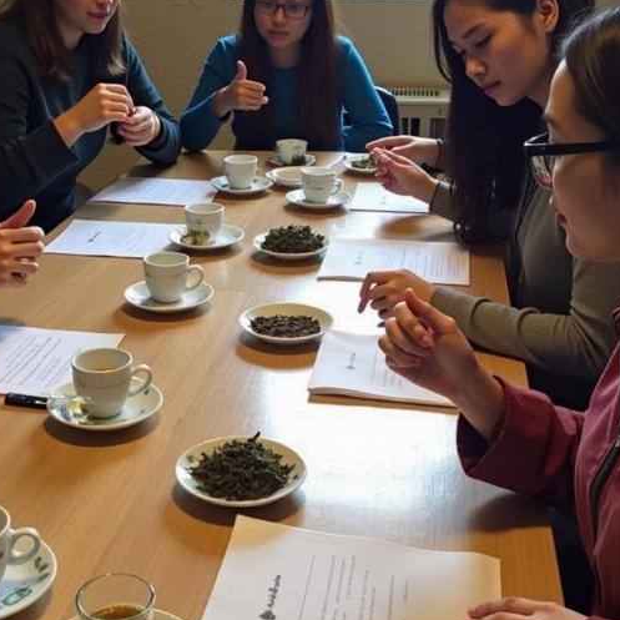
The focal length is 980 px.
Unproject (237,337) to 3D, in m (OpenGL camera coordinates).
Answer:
(-0.11, -0.04, -1.50)

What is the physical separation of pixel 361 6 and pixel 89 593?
9.45ft

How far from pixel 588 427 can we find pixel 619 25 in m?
0.45

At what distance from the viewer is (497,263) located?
6.15 feet

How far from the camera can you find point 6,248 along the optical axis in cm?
152

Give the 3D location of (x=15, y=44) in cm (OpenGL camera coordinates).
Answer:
(-70, 63, -228)

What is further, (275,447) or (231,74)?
(231,74)

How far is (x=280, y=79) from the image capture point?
2.88 meters

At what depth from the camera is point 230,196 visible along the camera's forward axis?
2.26 m

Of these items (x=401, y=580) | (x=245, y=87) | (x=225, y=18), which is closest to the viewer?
(x=401, y=580)

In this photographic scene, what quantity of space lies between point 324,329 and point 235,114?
1463mm

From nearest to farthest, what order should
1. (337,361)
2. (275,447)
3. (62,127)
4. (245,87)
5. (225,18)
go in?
1. (275,447)
2. (337,361)
3. (62,127)
4. (245,87)
5. (225,18)

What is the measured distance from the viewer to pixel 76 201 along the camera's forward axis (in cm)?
270

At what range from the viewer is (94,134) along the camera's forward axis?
2.56 metres

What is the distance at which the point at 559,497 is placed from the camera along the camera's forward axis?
113cm

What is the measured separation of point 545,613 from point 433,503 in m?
0.24

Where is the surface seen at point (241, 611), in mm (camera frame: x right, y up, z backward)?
(-64, -281, -912)

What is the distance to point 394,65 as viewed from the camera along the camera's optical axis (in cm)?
343

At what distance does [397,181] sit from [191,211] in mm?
497

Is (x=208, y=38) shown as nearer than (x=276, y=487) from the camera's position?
No

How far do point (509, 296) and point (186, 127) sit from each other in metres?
1.19

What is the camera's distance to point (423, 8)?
11.0 feet

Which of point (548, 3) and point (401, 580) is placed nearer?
point (401, 580)
